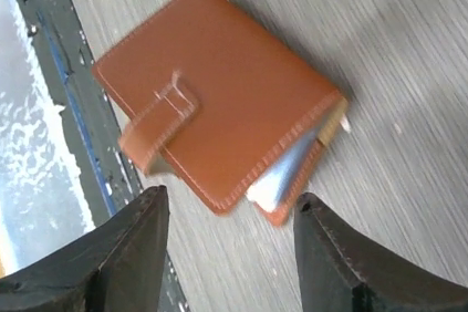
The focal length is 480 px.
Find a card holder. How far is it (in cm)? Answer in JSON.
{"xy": [222, 99], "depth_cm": 20.2}
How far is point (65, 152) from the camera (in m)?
0.456
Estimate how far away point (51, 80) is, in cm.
44.9
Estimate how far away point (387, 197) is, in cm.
19.0
